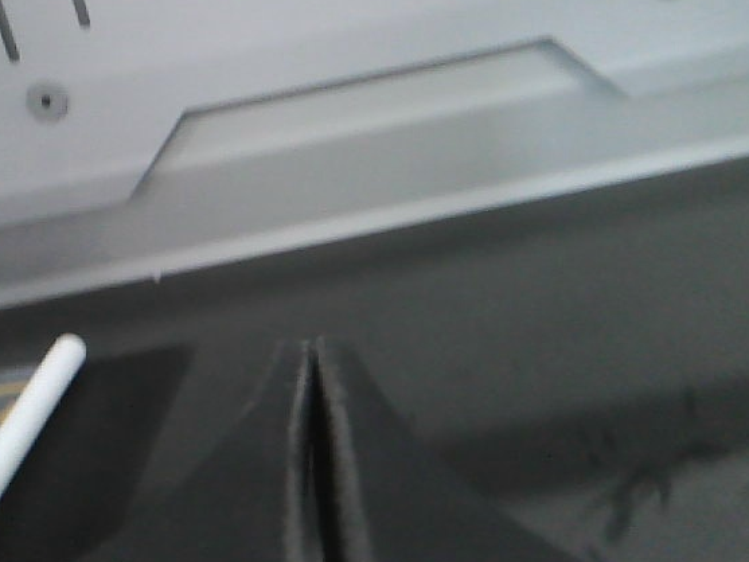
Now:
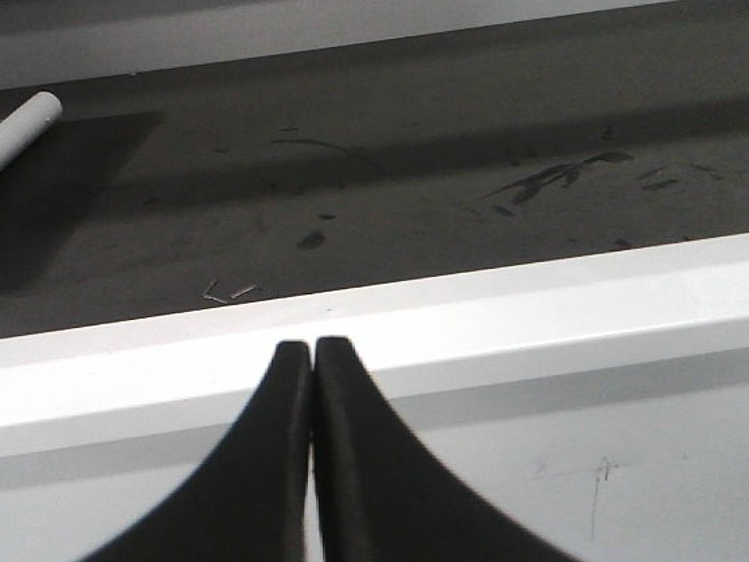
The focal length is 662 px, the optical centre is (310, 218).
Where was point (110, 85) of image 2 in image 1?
[134, 297]
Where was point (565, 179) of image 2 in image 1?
[658, 496]
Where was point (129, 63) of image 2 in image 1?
[153, 267]
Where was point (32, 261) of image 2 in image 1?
out of view
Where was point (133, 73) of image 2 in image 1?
[157, 276]
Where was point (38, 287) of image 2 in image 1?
out of view
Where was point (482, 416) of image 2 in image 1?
out of view
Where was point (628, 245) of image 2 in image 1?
out of view
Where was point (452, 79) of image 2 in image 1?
[495, 294]
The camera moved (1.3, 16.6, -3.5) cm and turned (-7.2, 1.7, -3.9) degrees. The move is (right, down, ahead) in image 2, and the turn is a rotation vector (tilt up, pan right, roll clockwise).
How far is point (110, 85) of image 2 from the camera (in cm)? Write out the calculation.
In image 1: (134, 297)
Lens distortion: small
With the camera's turn undone = (134, 297) rotated by (7.2, -1.7, 3.9) degrees = (112, 201)
Shift in y = 201 - 85 = 116 px
Pixels from centre = 201 - 218 = -17 px
Depth = (focal length · move down - pixels from centre · move ahead) / shift = (662 · 16.6 - (-17) · (-3.5)) / 116 = (10989.2 - 59.5) / 116 = 10929.7 / 116 = 94.2 cm
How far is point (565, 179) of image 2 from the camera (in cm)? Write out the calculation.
In image 1: (658, 496)
Lens distortion: small
With the camera's turn undone = (658, 496) rotated by (7.2, -1.7, 3.9) degrees = (603, 420)
Shift in y = 420 - 179 = 241 px
Pixels from centre = 420 - 218 = 202 px
Depth = (focal length · move down - pixels from centre · move ahead) / shift = (662 · 16.6 - 202 · (-3.5)) / 241 = (10989.2 - (-707)) / 241 = 11696.2 / 241 = 48.5 cm
